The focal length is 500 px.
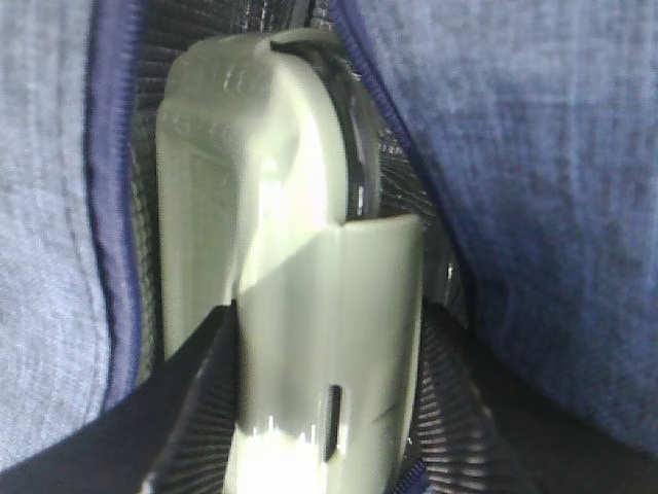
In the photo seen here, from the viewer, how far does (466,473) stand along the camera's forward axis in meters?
0.077

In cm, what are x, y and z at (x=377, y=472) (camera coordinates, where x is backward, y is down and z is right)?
(-11.0, 5.3, 1.0)

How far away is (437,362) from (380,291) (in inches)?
0.66

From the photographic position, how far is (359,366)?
0.327 ft

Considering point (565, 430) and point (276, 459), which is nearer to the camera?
point (565, 430)

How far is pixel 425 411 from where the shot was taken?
10.4 cm

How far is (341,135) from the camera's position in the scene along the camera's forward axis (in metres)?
0.096

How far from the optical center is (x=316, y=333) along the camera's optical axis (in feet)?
0.319

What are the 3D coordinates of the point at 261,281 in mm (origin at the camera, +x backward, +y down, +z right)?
(-99, 10, -14)

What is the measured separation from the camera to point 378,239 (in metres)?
0.096

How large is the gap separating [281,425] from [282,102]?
0.064 metres

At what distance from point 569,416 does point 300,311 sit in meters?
0.048

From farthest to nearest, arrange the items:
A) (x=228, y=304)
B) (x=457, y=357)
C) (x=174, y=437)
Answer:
(x=228, y=304) → (x=457, y=357) → (x=174, y=437)

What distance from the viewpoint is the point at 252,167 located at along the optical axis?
9.6 centimetres

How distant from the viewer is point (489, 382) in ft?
0.268

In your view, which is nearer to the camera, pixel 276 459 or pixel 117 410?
pixel 117 410

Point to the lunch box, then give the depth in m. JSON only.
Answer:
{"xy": [298, 309], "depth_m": 0.097}
